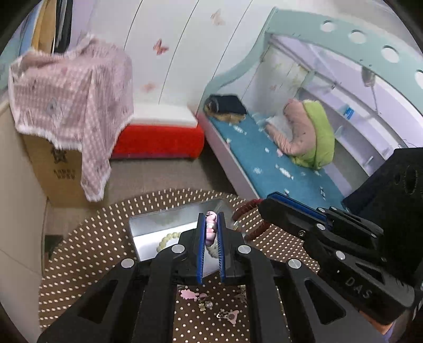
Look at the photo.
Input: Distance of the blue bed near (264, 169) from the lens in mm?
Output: 1045
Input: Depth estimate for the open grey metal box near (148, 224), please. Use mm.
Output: 201
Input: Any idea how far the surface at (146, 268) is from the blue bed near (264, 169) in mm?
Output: 1053
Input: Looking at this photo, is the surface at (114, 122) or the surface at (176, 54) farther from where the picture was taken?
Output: surface at (176, 54)
